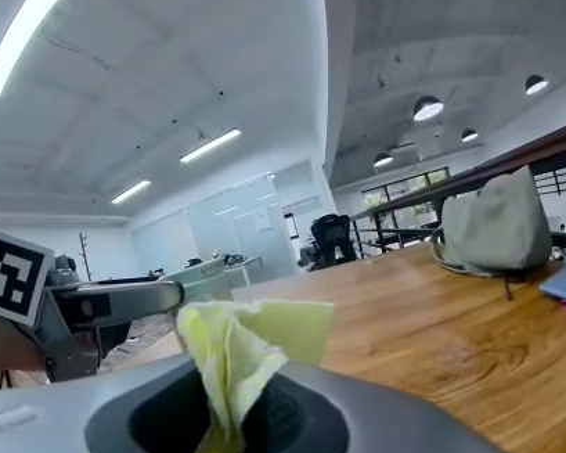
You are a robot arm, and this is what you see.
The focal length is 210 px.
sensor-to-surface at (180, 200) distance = 4.66 m
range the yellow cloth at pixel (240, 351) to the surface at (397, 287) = 0.54 m
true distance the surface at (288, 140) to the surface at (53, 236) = 5.74 m
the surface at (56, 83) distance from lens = 1.45 m
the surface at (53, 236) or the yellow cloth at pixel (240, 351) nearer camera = the yellow cloth at pixel (240, 351)
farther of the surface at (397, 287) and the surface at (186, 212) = the surface at (186, 212)
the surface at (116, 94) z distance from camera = 2.27 m
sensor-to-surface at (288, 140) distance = 4.38 m
